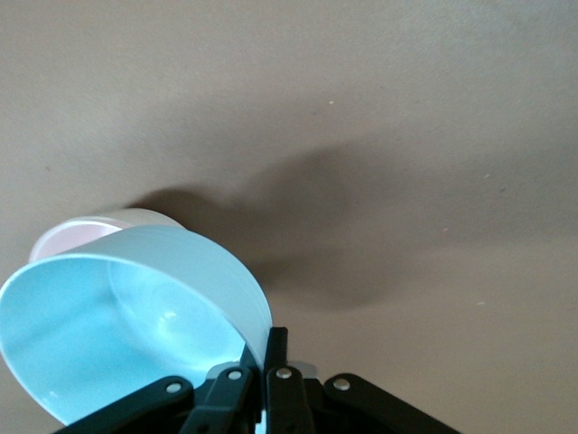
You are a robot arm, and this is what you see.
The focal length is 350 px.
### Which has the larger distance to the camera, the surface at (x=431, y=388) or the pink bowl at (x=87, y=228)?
the surface at (x=431, y=388)

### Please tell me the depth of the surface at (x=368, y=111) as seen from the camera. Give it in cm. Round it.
21cm

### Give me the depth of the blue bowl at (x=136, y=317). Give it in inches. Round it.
7in

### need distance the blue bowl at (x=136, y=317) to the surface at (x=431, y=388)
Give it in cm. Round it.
23cm

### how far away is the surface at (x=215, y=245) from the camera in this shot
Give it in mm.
144mm

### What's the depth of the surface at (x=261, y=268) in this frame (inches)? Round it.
10in

